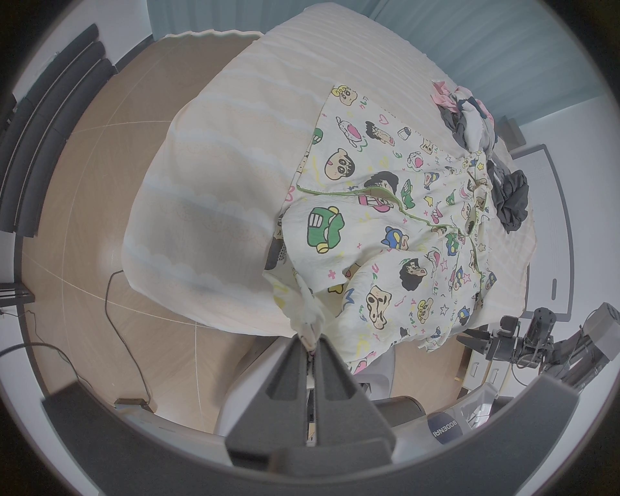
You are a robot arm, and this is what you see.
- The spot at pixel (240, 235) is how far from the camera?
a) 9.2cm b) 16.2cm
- b)
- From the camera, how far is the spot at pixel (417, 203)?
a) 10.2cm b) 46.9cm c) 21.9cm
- c)
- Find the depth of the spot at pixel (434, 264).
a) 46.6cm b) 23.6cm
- b)
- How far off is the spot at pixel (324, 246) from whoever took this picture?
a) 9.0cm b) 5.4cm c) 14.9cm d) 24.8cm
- c)
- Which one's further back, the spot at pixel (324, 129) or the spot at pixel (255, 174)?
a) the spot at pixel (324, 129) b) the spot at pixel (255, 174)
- a)
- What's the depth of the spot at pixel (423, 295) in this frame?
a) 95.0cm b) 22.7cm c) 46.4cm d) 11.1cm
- b)
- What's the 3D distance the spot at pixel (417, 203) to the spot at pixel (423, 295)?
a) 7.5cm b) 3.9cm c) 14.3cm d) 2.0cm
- c)
